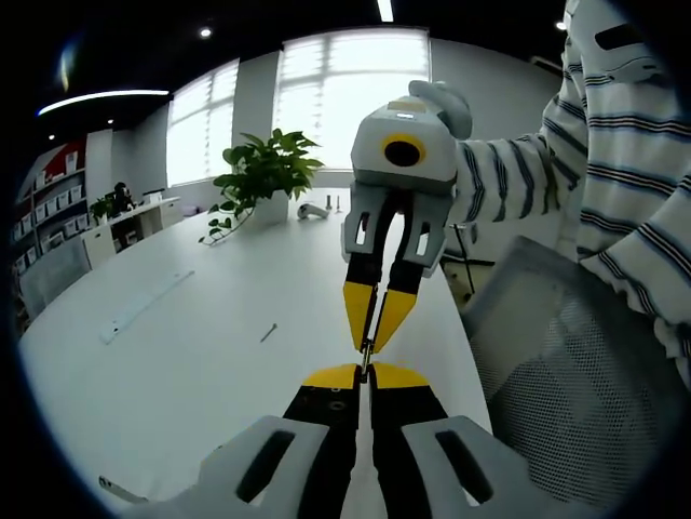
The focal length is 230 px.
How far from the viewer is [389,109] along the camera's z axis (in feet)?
0.393

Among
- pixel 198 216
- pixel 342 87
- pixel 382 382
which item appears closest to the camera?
pixel 382 382

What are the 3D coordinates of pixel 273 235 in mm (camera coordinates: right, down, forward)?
(-274, -92, 680)

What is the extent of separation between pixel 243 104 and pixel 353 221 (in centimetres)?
303.5

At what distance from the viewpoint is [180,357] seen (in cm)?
21.9

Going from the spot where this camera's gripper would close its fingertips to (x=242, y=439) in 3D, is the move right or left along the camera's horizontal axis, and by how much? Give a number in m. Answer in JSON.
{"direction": "left", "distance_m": 0.037}

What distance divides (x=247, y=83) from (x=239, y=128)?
61.8 centimetres

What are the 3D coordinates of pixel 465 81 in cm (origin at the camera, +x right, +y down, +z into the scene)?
(104.4, -181.7, 155.3)

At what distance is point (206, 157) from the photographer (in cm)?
243.5

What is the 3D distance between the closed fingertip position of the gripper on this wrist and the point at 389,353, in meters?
0.169

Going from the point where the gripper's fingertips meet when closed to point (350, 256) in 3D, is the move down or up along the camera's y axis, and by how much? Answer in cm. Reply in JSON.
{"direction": "up", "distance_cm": 6.4}

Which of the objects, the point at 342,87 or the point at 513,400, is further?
the point at 342,87

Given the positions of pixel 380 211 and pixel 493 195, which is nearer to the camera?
pixel 380 211

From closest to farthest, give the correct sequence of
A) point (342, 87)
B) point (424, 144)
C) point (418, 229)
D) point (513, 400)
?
point (424, 144)
point (418, 229)
point (513, 400)
point (342, 87)

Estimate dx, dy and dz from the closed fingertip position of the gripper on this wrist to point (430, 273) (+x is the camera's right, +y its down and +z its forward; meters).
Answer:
(0.045, -0.053, 0.041)

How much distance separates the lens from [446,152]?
127 mm

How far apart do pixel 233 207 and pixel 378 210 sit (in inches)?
25.92

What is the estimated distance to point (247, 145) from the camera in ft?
2.137

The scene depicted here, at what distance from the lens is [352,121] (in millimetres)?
2070

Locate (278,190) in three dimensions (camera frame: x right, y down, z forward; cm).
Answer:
(-27.9, -24.7, 70.8)

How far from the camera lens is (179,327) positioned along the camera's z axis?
0.271 m

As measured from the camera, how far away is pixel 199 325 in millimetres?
283

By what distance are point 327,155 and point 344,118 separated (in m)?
0.451

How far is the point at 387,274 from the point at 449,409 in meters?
0.311

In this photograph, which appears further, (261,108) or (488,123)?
(261,108)

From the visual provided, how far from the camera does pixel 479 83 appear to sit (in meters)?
1.524
